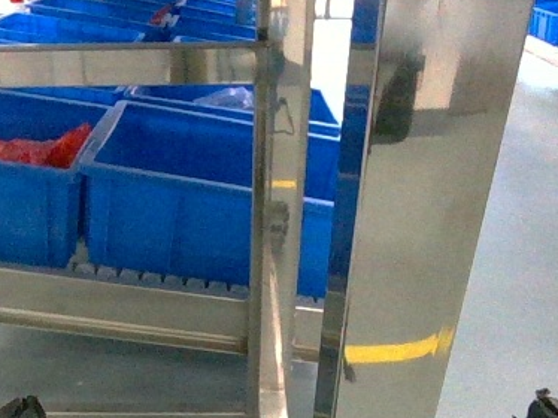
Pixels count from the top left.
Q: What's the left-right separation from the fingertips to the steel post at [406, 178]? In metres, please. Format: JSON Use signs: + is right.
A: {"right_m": 0.041}
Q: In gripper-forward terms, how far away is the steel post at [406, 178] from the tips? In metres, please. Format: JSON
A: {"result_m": 0.082}
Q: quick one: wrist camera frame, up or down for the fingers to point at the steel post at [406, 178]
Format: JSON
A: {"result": "up"}
